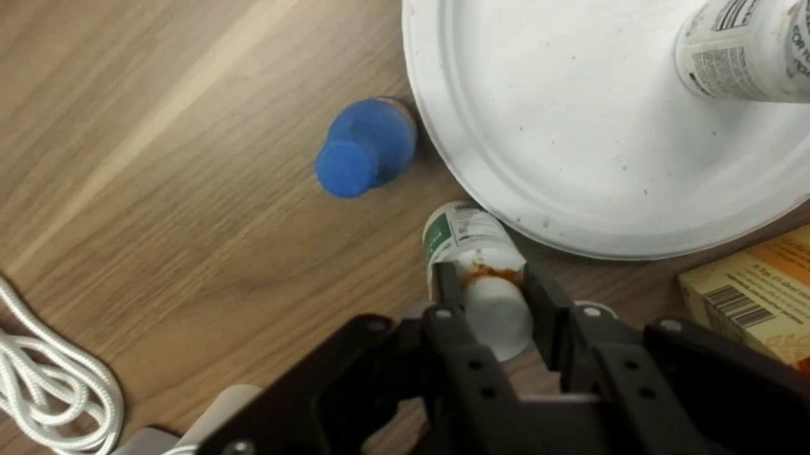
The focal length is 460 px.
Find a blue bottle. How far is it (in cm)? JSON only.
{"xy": [369, 147], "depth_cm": 12.9}
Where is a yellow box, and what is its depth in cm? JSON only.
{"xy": [747, 292], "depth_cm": 20.9}
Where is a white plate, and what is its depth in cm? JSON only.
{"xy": [634, 171], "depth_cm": 22.9}
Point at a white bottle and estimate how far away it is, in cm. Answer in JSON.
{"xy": [743, 40], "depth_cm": 16.5}
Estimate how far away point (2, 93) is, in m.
0.237
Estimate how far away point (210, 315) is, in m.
0.269
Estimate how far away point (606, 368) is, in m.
0.096
